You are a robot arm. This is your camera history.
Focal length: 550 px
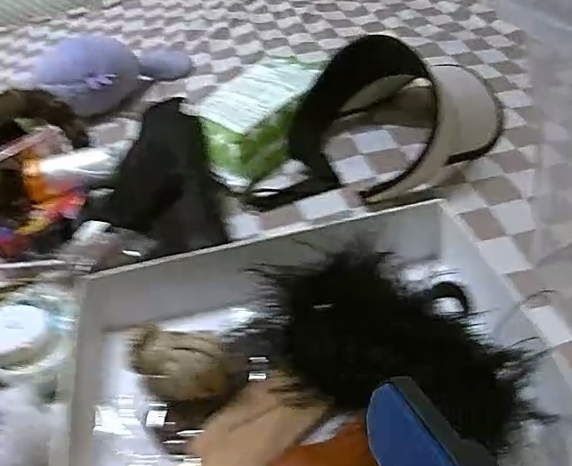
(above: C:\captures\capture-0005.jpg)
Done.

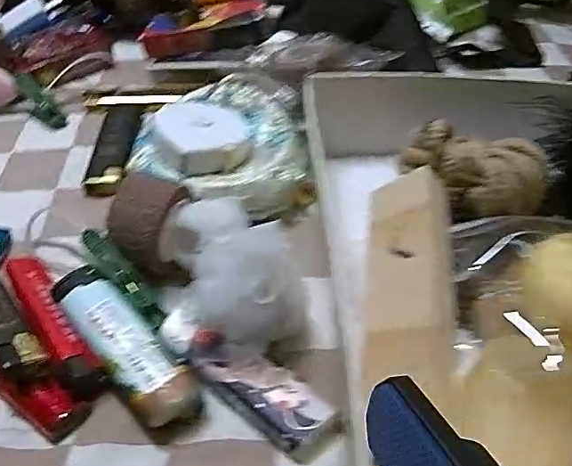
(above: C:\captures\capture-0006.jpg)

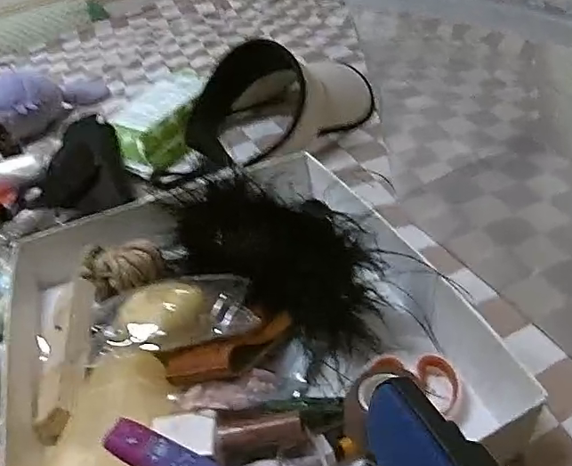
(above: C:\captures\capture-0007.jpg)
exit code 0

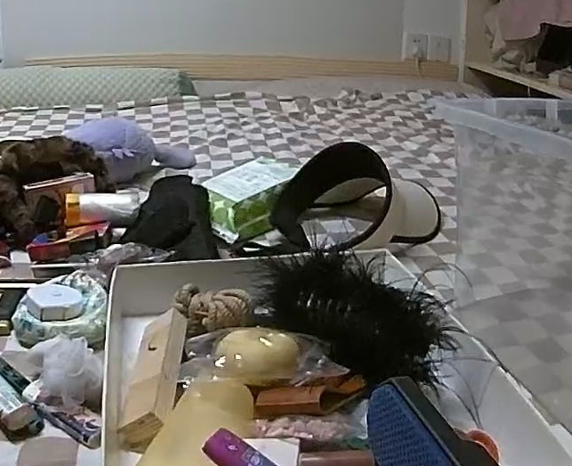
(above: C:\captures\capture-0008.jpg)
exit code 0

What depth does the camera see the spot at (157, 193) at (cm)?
67.2 centimeters.
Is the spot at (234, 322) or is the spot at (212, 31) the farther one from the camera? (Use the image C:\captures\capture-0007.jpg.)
The spot at (212, 31).
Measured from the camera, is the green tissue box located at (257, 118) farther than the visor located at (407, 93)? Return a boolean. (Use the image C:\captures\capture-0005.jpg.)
False
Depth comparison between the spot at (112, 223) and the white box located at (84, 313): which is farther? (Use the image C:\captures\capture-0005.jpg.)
The spot at (112, 223).
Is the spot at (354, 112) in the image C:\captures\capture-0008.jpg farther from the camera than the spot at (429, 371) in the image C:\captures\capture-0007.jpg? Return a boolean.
True
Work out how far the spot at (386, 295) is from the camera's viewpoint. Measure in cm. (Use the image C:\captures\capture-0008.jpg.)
40.7 centimeters.
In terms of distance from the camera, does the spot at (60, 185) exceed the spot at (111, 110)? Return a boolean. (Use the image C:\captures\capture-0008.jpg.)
False
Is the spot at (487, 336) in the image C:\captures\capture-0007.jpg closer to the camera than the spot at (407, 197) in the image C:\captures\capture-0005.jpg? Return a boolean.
True
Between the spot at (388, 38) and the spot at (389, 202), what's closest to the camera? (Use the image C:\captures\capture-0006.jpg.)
The spot at (389, 202).
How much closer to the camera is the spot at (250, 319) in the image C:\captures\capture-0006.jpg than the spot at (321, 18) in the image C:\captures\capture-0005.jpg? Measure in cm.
64.0 centimeters.
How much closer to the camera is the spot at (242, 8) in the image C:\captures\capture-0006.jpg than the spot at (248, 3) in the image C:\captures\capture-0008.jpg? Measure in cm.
105.3 centimeters.
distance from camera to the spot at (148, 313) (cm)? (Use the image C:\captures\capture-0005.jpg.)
37.9 centimeters.
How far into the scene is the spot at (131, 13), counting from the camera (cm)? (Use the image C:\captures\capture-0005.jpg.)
97.1 centimeters.
